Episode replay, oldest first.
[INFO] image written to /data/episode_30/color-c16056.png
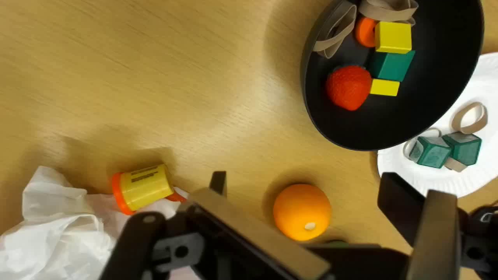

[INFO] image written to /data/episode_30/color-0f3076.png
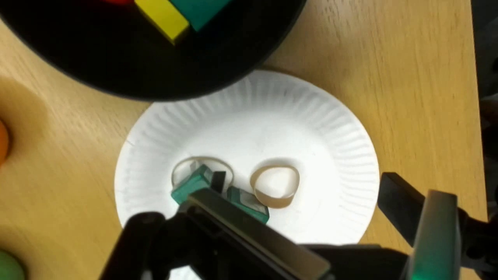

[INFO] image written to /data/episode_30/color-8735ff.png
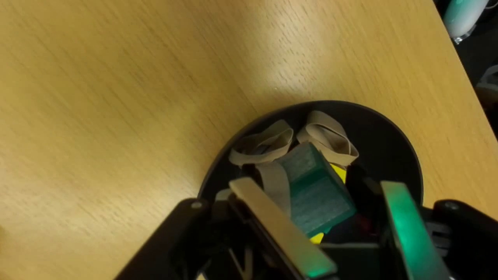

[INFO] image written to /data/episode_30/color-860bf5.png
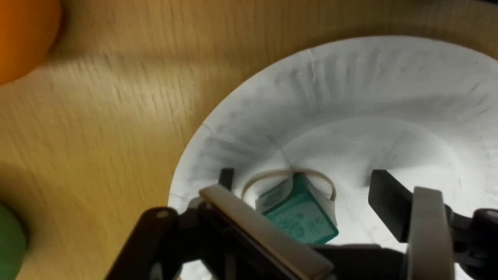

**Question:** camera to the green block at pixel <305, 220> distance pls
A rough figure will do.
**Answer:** Its depth is about 0.16m.

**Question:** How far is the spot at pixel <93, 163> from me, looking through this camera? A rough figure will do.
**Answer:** The spot at pixel <93, 163> sits about 0.17m away.

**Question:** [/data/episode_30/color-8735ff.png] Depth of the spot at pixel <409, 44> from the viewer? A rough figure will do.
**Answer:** I'd say 0.25m.

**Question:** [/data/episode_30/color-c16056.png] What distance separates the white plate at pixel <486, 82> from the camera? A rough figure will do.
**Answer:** Roughly 0.35m.

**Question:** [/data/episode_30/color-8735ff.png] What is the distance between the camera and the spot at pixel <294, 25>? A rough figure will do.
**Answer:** The spot at pixel <294, 25> sits about 0.23m away.

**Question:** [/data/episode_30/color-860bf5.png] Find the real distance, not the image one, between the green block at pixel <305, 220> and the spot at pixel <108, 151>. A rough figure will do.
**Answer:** I get 0.12m.

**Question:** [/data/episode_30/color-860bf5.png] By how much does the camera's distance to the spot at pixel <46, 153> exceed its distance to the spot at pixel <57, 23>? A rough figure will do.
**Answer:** Around 0.04m deeper.

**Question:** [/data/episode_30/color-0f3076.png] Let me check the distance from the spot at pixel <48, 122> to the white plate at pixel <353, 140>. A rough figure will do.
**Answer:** ~0.26m

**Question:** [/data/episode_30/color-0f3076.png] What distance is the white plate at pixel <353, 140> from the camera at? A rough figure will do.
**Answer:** I'd estimate 0.25m.

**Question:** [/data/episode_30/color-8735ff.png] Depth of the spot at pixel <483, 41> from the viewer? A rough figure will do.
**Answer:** Roughly 0.44m from the viewpoint.

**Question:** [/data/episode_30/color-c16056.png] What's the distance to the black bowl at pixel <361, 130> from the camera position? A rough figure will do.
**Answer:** The depth is 0.33m.

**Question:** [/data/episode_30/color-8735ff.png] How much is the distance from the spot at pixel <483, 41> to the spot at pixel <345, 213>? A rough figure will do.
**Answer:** Roughly 0.48m in a straight line.

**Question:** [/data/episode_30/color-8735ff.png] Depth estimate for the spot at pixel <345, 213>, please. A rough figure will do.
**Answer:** Roughly 0.14m.

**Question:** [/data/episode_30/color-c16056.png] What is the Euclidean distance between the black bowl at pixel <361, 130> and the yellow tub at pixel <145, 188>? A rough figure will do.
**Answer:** Just about 0.26m.

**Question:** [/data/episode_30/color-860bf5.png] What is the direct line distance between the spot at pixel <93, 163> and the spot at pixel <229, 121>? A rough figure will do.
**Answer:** ~0.09m

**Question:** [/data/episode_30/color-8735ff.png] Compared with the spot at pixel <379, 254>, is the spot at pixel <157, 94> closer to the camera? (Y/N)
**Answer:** N

